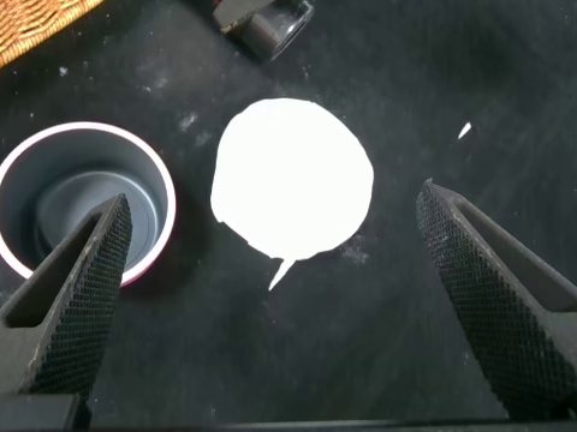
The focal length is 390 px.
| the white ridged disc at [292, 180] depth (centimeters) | 24.4 |
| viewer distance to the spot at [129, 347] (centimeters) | 21.5 |
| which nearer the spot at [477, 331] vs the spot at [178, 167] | spot at [477, 331] |
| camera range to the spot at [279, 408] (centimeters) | 23.4 |
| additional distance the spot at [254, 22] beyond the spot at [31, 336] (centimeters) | 20.2 |
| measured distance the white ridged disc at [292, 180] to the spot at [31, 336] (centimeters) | 19.0 |
